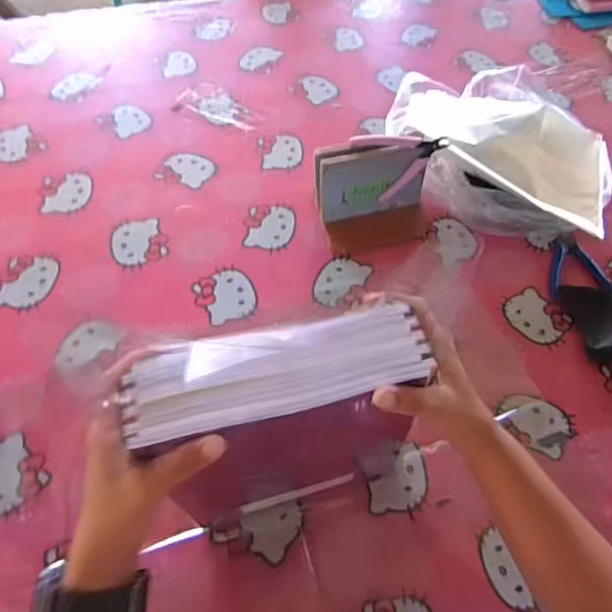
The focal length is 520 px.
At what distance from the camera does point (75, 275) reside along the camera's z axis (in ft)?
2.330

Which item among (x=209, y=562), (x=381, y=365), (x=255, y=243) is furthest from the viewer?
(x=255, y=243)

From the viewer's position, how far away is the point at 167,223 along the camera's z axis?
0.747 metres

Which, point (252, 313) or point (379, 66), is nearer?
point (252, 313)

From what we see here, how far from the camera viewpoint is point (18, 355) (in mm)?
657

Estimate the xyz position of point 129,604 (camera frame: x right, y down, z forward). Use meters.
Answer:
(-0.107, 0.184, 0.346)

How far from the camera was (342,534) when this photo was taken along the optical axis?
54.1 centimetres

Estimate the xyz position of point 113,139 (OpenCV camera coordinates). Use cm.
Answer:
(-30.1, -26.5, 83.6)

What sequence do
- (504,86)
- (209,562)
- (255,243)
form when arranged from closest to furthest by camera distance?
(209,562), (255,243), (504,86)

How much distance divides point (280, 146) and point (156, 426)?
1.906 feet

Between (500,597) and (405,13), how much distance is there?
1.017 meters

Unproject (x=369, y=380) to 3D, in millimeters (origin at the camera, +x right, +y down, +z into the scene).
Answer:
(44, 50, 352)

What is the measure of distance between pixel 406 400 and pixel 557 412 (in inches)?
13.18

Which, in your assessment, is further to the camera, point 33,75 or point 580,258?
point 33,75

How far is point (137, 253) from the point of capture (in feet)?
2.379

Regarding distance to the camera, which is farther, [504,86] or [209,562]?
[504,86]

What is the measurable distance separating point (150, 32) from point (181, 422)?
35.80 inches

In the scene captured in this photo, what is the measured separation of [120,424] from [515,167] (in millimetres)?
648

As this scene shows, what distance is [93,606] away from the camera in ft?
1.109

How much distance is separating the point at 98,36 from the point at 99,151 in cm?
33.2

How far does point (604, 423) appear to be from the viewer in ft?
1.885

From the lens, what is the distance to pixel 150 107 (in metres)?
0.879

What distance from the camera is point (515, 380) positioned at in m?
0.629
